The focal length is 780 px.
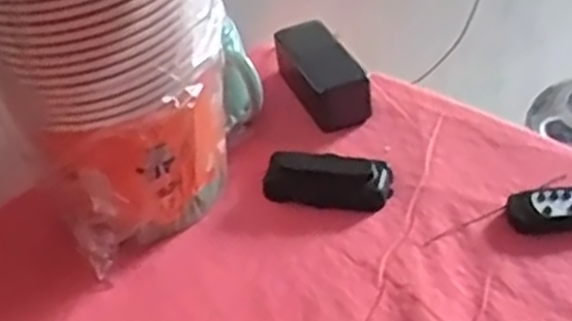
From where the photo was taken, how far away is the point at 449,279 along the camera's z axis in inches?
23.17

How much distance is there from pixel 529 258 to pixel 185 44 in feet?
0.99

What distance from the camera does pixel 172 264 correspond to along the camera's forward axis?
629 millimetres

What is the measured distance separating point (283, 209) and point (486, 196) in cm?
16.9

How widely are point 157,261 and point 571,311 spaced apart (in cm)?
31.7

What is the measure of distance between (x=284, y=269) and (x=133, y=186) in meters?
0.13

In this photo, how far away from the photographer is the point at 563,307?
0.55 metres

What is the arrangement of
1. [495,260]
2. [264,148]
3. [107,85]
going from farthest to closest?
[264,148] → [495,260] → [107,85]

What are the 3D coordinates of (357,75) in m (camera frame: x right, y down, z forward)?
(0.065, -0.078, 0.712)

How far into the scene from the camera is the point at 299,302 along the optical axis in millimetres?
579

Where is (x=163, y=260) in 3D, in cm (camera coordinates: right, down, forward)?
(-9.9, 8.1, 63.4)

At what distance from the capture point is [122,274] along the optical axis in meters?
0.63

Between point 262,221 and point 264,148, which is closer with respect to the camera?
point 262,221

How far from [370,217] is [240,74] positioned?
0.588ft

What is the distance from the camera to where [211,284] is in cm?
60.4

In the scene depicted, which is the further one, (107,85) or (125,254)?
(125,254)

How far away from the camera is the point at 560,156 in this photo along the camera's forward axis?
68.1 centimetres

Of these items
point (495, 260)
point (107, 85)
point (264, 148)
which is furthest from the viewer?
point (264, 148)

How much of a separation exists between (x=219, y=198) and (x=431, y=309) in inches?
8.33

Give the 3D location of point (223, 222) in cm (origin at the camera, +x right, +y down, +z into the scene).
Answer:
(-5.2, 5.2, 65.5)

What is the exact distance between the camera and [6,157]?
0.70 meters

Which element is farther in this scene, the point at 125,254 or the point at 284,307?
the point at 125,254

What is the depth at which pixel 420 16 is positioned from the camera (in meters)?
1.14
